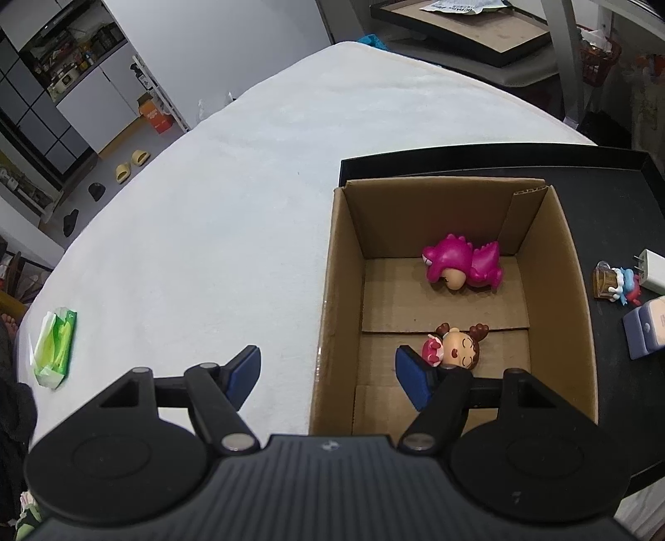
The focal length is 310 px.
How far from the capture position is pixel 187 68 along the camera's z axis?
1.078 meters

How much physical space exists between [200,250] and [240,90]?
131.1cm

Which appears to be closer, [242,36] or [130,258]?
[130,258]

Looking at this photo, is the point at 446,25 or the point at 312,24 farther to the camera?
the point at 312,24

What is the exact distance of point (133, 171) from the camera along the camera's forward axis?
5.126ft

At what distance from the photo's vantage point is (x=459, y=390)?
0.268 feet

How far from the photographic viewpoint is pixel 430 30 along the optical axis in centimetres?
45.1

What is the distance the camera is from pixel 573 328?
0.438ft

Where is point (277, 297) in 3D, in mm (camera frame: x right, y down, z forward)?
(-49, 19, 293)

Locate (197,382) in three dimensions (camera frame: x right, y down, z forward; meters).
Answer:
(-0.040, 0.032, 0.085)

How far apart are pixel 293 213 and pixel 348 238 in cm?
14.1

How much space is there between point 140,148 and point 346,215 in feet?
7.032

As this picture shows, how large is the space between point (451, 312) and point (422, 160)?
0.160 m

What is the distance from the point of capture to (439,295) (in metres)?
0.238

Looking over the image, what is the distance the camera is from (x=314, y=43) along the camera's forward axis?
1.294 metres

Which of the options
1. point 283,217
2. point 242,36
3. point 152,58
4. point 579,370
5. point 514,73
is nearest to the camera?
point 579,370

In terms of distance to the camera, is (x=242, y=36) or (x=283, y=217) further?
(x=242, y=36)

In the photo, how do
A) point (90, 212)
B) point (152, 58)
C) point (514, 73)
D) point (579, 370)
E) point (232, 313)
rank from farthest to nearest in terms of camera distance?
point (90, 212) > point (152, 58) > point (514, 73) > point (232, 313) > point (579, 370)

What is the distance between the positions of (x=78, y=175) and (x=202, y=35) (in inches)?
83.77

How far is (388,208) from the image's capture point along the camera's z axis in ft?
0.703

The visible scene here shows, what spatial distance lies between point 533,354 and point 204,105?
1.491 m

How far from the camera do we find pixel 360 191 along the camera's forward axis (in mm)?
205

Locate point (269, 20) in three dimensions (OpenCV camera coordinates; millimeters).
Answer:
(-283, -1239, 1090)
